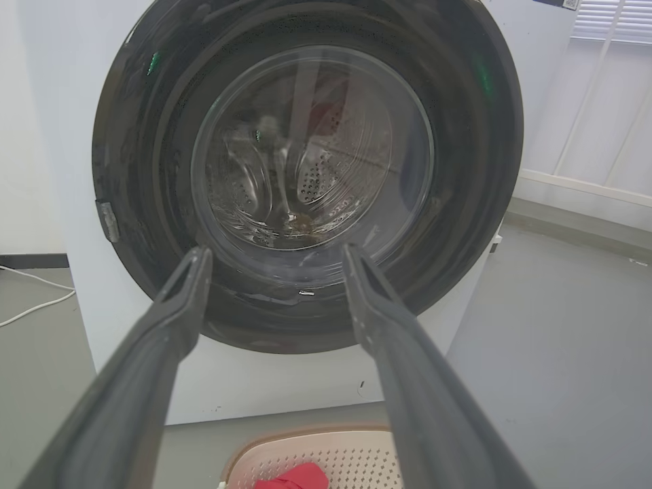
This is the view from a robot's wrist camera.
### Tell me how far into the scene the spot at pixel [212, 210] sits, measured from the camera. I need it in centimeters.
42.6 cm

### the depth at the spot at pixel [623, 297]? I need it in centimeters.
121.0 cm

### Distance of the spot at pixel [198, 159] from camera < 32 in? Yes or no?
yes

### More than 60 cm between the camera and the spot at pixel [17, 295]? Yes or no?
yes

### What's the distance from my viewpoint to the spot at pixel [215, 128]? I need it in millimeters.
371 mm

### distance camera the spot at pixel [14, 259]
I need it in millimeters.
922 mm

